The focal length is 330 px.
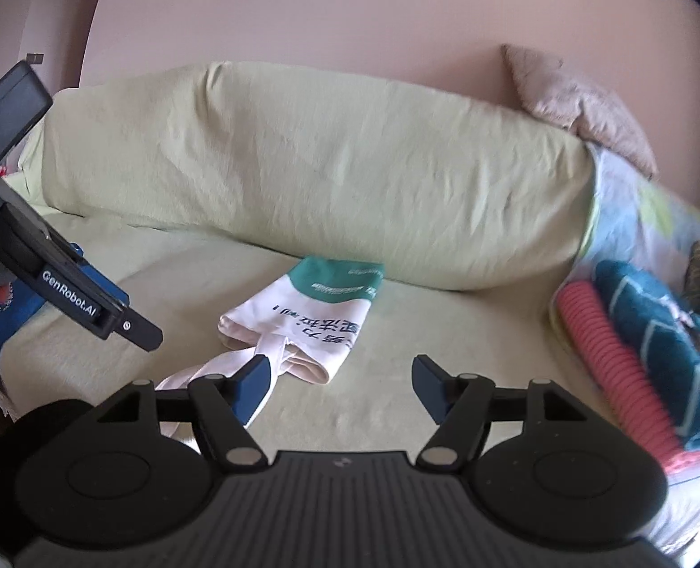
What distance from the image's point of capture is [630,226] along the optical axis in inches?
19.85

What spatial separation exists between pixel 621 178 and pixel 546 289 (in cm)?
29.4

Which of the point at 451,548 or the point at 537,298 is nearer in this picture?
the point at 451,548

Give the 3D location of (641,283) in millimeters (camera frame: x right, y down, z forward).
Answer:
(516, -4, 428)

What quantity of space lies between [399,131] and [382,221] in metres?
0.183

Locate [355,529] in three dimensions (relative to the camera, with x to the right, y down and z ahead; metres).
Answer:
(0.001, 0.037, 0.041)

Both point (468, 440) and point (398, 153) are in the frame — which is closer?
point (468, 440)

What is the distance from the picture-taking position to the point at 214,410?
74 millimetres

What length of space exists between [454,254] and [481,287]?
9.5 cm

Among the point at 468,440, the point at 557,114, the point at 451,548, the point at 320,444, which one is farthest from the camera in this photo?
the point at 557,114

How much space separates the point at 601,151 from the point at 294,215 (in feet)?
2.195

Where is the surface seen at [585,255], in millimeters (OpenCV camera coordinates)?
(466, -59, 546)

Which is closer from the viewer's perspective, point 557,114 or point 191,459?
point 191,459

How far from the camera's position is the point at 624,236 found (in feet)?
1.679

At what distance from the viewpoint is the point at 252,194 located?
0.697m

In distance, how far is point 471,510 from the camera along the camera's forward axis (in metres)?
0.043

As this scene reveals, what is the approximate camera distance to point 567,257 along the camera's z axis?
0.563 metres

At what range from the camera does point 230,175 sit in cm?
69.4

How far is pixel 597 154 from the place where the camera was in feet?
1.645

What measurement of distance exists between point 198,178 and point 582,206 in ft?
2.726

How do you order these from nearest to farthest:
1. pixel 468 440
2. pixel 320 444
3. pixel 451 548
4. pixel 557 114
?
pixel 451 548
pixel 468 440
pixel 320 444
pixel 557 114

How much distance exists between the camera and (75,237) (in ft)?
2.138

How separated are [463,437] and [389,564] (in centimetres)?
3.6
